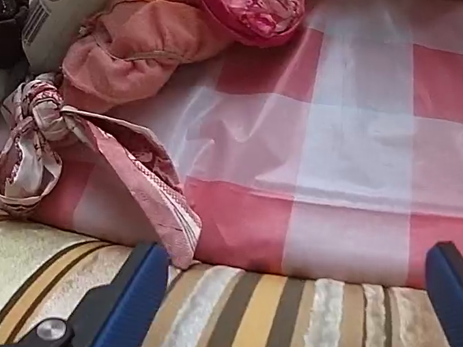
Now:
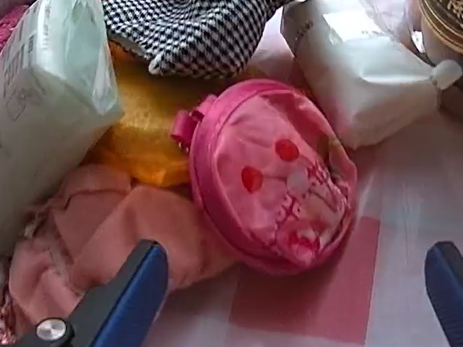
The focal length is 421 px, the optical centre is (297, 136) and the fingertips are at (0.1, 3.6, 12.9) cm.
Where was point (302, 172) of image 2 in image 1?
out of view
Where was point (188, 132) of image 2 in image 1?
out of view
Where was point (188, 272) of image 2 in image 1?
[189, 45]
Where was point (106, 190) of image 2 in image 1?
[138, 0]
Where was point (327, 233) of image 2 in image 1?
[282, 23]
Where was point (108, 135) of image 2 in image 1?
out of view
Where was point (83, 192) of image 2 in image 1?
[124, 1]
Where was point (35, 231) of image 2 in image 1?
[86, 32]
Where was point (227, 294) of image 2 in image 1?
[215, 72]
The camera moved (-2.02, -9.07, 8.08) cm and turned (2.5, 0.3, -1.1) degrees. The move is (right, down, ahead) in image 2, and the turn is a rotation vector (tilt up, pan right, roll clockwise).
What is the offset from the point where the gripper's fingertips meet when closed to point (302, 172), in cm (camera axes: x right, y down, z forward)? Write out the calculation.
In image 1: out of view, so can't triangulate
Depth by eye ≈ 15.3 cm
Right of the camera = (x − centre x) × depth / focal length = (302 − 297) × 15.3 / 421 = 0.2 cm
Down from the camera = (y − centre y) × depth / focal length = (172 − 136) × 15.3 / 421 = 1.3 cm
From the fingertips = (right, down, depth) − fingertips = (0.2, 1.3, 15.3) − (0.1, 3.6, 12.9) = (0.1, -2.3, 2.4) cm
Between the fingers? no
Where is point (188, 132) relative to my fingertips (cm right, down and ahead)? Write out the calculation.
In image 1: out of view, so can't triangulate
Depth by eye ≈ 14.7 cm
Right of the camera = (x − centre x) × depth / focal length = (188 − 297) × 14.7 / 421 = -3.8 cm
Down from the camera = (y − centre y) × depth / focal length = (132 − 136) × 14.7 / 421 = -0.1 cm
From the fingertips = (right, down, depth) − fingertips = (-3.8, -0.1, 14.7) − (0.1, 3.6, 12.9) = (-3.9, -3.7, 1.8) cm
Between the fingers? no
